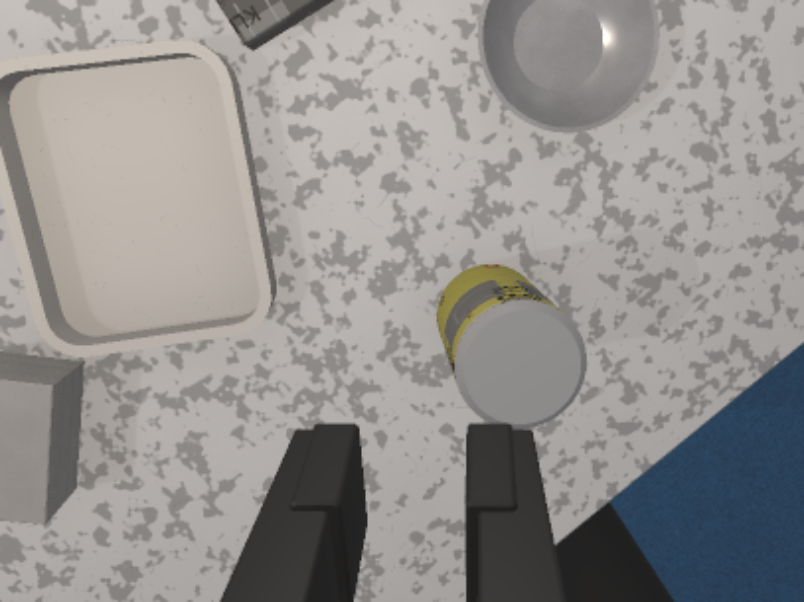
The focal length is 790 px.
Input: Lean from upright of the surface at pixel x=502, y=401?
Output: 90°.
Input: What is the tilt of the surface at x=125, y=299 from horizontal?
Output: 0°.
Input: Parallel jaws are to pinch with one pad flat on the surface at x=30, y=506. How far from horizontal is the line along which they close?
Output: 90°.
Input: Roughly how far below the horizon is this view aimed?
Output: 78°.
